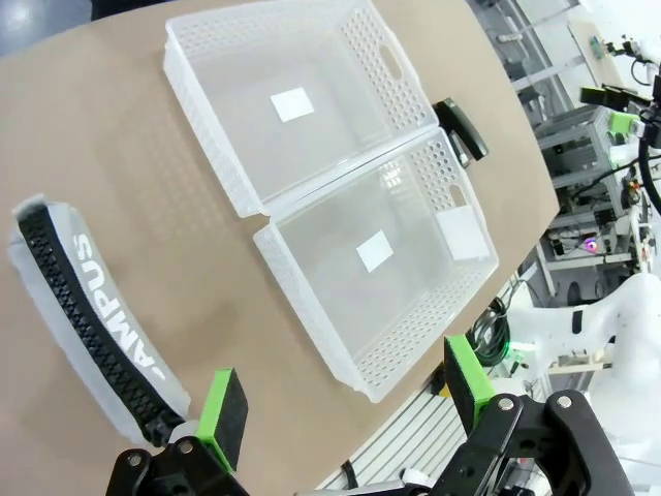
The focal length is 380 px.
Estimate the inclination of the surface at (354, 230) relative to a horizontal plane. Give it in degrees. About 1 degree
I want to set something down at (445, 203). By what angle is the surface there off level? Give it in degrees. About 86 degrees
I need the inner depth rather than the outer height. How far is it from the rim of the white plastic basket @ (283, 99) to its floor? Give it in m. About 0.07 m
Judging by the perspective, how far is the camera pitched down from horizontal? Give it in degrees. About 56 degrees
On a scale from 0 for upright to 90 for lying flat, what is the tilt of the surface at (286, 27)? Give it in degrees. About 6 degrees
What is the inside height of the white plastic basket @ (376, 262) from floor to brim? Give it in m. About 0.07 m
